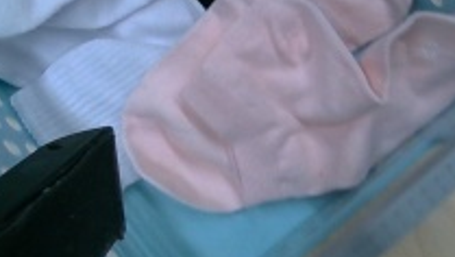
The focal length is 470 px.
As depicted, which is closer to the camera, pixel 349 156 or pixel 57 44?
pixel 349 156

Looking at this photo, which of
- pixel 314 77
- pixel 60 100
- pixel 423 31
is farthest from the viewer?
pixel 60 100

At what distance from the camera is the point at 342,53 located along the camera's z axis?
201mm

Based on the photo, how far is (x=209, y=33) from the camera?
210 mm

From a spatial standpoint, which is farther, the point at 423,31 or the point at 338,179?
the point at 338,179

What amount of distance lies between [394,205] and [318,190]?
7.3cm

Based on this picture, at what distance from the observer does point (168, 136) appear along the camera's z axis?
8.92 inches

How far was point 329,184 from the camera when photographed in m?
0.22

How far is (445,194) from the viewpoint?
0.15 metres

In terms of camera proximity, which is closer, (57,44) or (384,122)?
(384,122)

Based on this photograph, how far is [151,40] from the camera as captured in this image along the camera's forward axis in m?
0.24

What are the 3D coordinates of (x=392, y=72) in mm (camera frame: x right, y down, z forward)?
(73, -25, 201)

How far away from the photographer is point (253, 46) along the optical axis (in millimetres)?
207

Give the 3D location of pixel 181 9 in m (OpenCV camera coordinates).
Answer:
(-0.021, -0.057, 0.231)

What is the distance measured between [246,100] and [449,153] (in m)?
0.09

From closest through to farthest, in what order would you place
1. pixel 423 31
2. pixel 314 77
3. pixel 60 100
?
pixel 423 31, pixel 314 77, pixel 60 100

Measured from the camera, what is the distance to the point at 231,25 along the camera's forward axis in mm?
207

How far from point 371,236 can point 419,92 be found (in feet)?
0.28

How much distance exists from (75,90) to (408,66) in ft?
0.51

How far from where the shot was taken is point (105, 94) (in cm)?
23.4

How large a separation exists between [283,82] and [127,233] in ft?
0.34

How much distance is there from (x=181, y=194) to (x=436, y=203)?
0.12 metres

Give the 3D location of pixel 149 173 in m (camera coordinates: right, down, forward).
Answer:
(-0.034, 0.020, 0.222)
